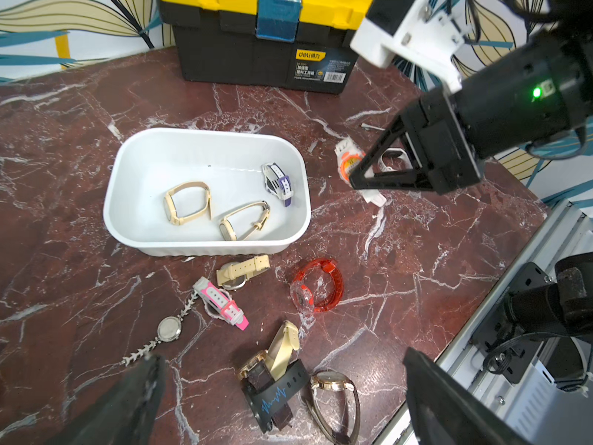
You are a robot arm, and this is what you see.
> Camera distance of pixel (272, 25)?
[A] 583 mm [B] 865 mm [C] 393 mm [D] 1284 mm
[C]
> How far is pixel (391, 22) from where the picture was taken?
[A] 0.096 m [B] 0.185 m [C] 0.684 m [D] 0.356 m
[B]
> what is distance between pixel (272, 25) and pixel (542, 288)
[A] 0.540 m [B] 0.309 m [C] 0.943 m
[A]
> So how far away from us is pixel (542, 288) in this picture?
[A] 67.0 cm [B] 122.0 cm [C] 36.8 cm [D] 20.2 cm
[C]
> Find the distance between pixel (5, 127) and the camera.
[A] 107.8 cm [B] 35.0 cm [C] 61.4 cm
[B]
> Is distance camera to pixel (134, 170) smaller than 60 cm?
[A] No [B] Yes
[B]
